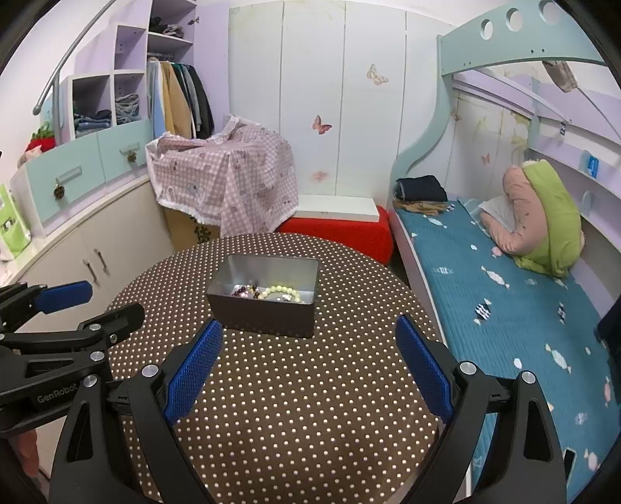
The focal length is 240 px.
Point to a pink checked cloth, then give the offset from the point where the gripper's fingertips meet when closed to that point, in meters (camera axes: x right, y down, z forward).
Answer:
[225,178], offset (-0.328, -0.357, 0.765)

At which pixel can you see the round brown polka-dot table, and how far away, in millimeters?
(302, 407), 234 millimeters

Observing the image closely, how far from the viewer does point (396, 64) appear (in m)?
1.082

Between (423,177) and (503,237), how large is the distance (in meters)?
0.651

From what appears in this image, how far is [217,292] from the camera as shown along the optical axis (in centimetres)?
33.1

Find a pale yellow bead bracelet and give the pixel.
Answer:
[281, 290]

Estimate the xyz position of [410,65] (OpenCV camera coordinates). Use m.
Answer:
(0.670, -1.248, 1.066)

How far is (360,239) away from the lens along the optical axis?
4.746ft

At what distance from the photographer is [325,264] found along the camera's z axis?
0.457 metres

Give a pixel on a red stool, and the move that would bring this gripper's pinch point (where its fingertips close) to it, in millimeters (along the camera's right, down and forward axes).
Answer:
[341, 228], offset (207, -211, 1285)

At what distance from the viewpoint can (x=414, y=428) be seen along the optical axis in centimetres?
19.9

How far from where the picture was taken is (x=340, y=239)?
145.4cm

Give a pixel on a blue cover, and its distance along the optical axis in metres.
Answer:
(504, 294), 0.748 metres

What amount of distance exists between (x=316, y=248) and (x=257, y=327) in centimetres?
23.8

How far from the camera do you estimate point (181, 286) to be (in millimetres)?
403

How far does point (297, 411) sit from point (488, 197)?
197.1 centimetres

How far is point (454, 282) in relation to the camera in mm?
830

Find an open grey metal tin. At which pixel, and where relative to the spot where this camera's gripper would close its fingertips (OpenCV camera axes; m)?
(268, 313), offset (-0.050, 0.034, 0.166)

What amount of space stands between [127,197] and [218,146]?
505 millimetres

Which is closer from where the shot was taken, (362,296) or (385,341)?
(385,341)

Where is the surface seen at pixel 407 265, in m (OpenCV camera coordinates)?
(0.510, 0.038, 1.137)

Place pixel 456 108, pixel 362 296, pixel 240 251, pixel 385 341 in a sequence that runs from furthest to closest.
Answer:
pixel 456 108
pixel 240 251
pixel 362 296
pixel 385 341

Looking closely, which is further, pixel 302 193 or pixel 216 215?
pixel 302 193
